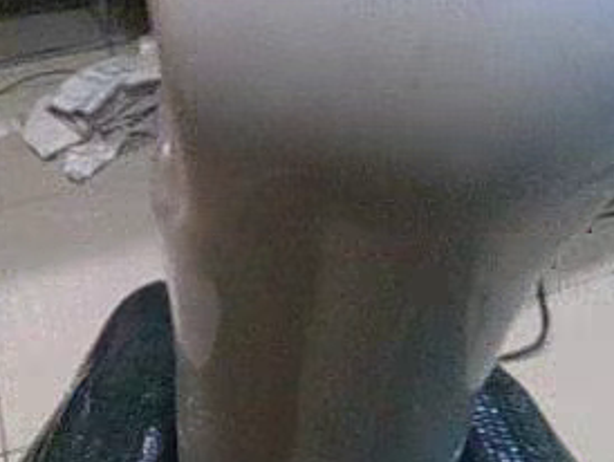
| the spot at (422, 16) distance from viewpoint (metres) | 0.061 |
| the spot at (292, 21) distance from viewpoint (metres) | 0.061 |
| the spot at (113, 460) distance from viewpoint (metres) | 0.060 |
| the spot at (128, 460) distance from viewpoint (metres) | 0.060 |
